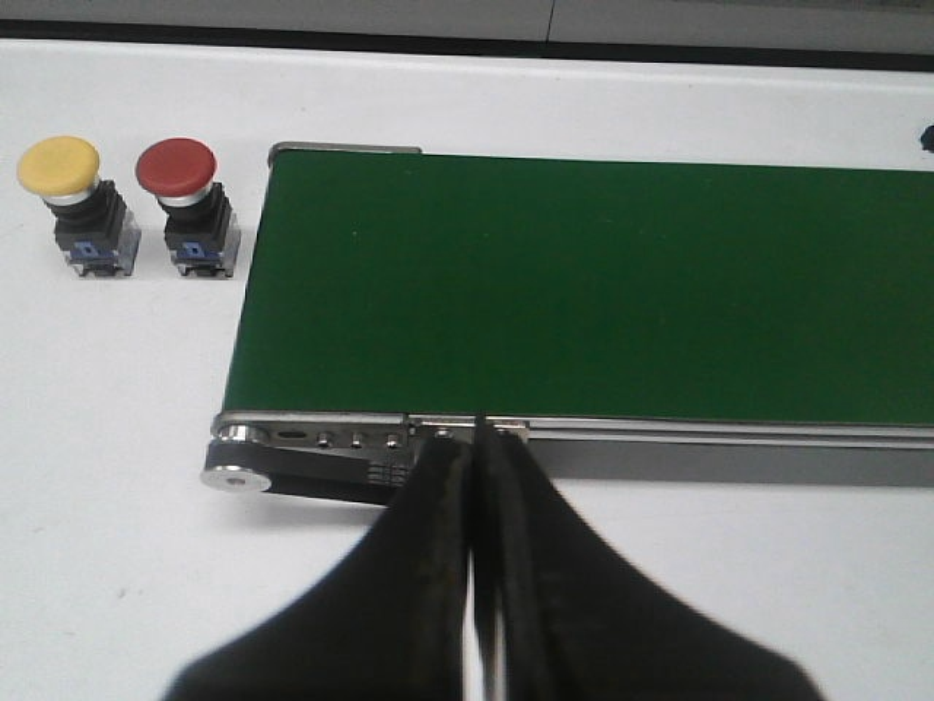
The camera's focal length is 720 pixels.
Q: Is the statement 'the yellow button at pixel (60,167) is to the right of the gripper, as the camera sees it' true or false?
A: False
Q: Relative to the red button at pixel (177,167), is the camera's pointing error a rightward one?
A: Yes
